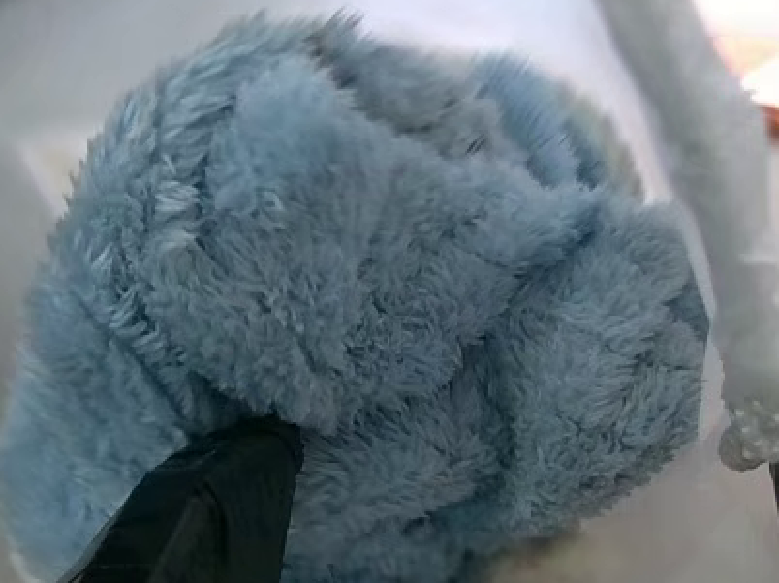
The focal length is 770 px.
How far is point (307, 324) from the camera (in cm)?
8.9
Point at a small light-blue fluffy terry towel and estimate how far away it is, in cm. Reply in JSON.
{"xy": [398, 250], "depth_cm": 9.5}
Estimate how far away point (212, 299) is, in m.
0.084
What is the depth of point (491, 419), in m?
0.102
